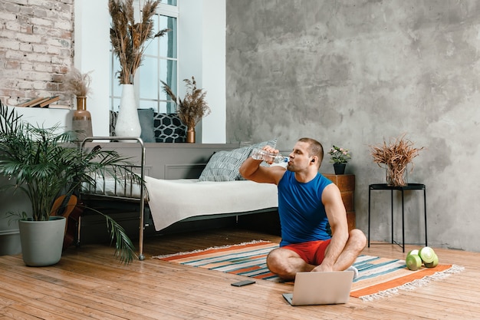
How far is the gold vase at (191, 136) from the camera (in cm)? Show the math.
Endpoints: (191, 127), (190, 143)
True size ≈ 16.2 cm
Size in the image = √((191 - 190)² + (143 - 127)²) = 16 px
Focal length ≈ 580 px
Distance = focal length × true size / size in the image = 580 × 16.2 / 16 = 587.2 cm
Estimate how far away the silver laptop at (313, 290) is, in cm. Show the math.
Endpoints: (282, 294), (350, 291)
True size ≈ 32.8 cm
Size in the image = √((350 - 282)² + (294 - 291)²) = 68 px
Distance = focal length × true size / size in the image = 580 × 32.8 / 68 = 279.8 cm
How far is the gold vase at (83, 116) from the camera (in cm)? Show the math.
Endpoints: (79, 96), (82, 140)
True size ≈ 36.3 cm
Size in the image = √((82 - 79)² + (140 - 96)²) = 44 px
Distance = focal length × true size / size in the image = 580 × 36.3 / 44 = 478.5 cm
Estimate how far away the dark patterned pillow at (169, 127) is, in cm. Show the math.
Endpoints: (153, 128), (186, 128)
True size ≈ 33.3 cm
Size in the image = 186 - 153 = 33 px
Distance = focal length × true size / size in the image = 580 × 33.3 / 33 = 585.3 cm
